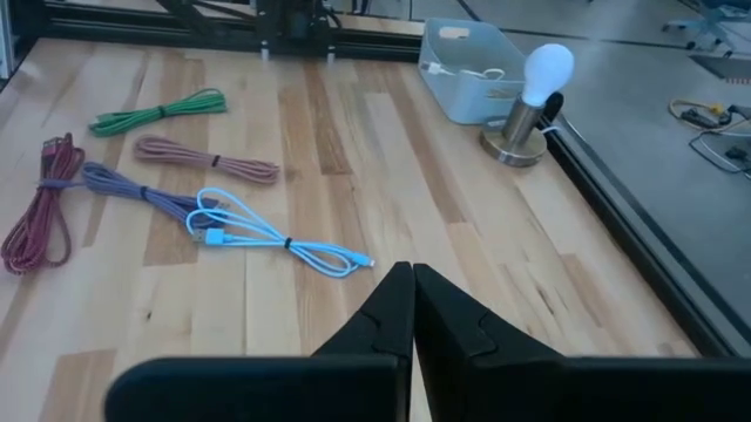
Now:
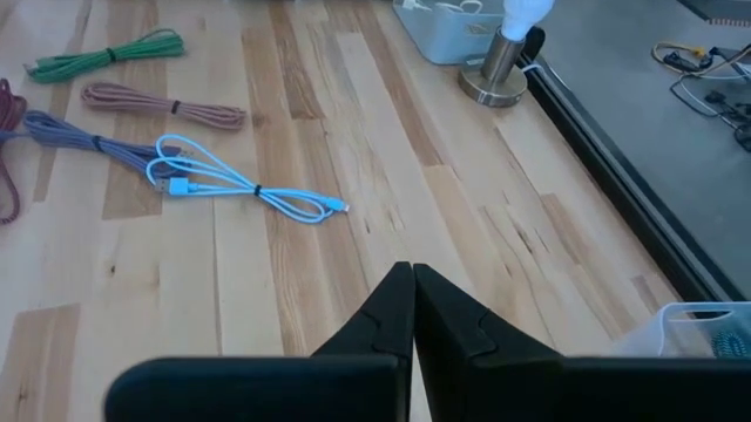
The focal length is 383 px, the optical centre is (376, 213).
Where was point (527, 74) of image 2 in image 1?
[546, 135]
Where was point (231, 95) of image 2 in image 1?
[267, 150]
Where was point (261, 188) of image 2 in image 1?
[291, 240]
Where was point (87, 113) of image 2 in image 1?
[136, 165]
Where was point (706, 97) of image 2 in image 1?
[727, 153]
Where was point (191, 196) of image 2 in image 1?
[226, 246]
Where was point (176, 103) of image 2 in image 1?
[216, 157]
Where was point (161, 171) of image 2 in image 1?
[199, 222]
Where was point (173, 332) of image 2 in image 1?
hidden
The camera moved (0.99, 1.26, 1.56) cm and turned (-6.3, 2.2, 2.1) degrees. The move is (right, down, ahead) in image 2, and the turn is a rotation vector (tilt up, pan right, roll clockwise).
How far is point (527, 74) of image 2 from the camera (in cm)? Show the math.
Match in image 1: (546, 135)
Lens distortion: small
Corrected for the turn = (546, 135) rotated by (6.3, -2.2, -2.1) degrees = (530, 86)
Disparity in y = 86 − 74 = 12 px
Pixels from centre = 86 − 213 = -127 px
Depth = (focal length × move down − pixels from centre × move ahead) / disparity = (383 × 1.26 − (-127) × 1.56) / 12 = (482.58 − (-198.12)) / 12 = 680.7 / 12 = 56.7 cm
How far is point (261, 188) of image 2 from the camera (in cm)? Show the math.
Match in image 1: (291, 240)
Lens distortion: small
Corrected for the turn = (291, 240) rotated by (6.3, -2.2, -2.1) degrees = (276, 201)
Disparity in x = 276 − 261 = 15 px
Pixels from centre = 276 − 376 = -100 px
Depth = (focal length × move right − pixels from centre × move ahead) / disparity = (383 × 0.99 − (-100) × 1.56) / 15 = (379.17 − (-156)) / 15 = 535.17 / 15 = 35.7 cm
